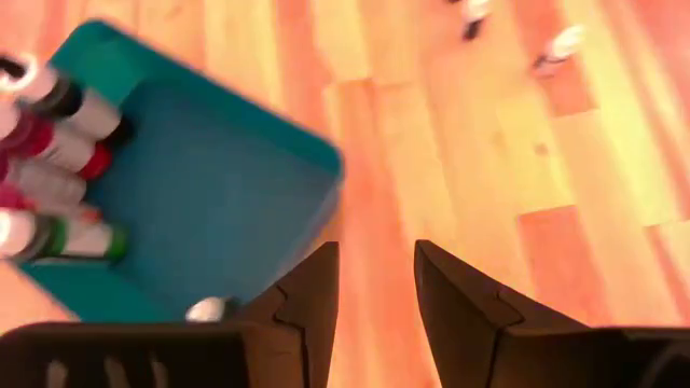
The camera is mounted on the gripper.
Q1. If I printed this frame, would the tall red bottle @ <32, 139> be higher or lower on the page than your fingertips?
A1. higher

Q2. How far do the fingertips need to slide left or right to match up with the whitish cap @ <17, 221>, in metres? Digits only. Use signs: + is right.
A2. -0.213

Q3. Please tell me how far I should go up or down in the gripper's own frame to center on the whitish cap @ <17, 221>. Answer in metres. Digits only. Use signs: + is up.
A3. -0.031

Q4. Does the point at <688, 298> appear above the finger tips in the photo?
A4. no

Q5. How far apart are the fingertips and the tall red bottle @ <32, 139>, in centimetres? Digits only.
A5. 28.3

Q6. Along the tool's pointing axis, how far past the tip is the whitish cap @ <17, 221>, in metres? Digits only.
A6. 0.097

